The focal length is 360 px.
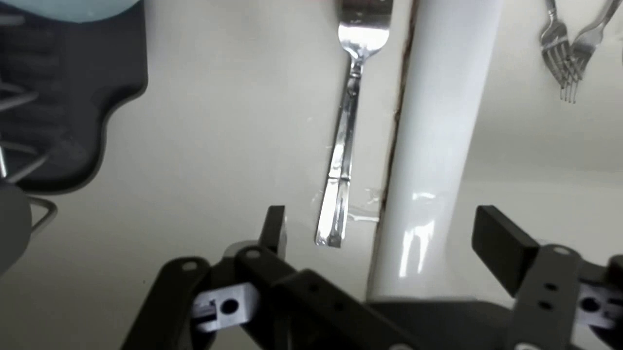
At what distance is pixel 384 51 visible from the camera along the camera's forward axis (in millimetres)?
202

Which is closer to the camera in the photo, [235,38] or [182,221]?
[235,38]

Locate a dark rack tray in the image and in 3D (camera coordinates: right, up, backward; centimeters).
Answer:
(72, 107), at (-13.0, 3.8, -19.3)

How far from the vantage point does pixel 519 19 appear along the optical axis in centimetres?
35.2

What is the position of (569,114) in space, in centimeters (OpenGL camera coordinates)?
(27.7, 6.8, -38.9)

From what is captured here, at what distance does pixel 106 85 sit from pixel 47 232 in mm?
137

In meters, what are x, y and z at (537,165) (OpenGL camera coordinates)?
(0.252, 0.013, -0.404)

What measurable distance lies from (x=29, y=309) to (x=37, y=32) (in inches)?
8.80

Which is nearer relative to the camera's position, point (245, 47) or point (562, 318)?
point (562, 318)

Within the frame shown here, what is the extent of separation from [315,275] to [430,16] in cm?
15.5

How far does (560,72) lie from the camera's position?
37.2 centimetres

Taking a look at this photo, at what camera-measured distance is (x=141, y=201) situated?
244 mm

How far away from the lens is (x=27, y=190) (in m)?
0.208

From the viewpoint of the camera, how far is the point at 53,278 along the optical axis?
0.889 ft

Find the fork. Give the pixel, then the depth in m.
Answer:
(344, 141), 0.223 m

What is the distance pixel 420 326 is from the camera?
0.085 metres

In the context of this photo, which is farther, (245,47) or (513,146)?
(513,146)

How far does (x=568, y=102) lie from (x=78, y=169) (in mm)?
453

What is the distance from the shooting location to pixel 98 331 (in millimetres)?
291
